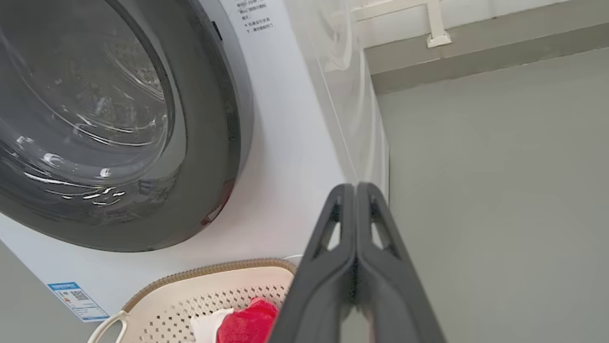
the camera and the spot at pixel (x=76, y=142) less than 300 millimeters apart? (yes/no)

No

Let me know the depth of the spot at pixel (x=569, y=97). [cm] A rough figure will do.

92 centimeters or so.

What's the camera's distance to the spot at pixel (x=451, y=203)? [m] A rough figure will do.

The spot at pixel (x=451, y=203) sits about 0.78 meters away.

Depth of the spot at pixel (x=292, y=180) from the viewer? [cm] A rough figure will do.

Approximately 53 centimeters.

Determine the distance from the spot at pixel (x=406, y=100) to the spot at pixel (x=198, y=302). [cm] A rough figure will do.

approx 79 centimeters

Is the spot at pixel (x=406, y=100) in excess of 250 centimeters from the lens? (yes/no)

No

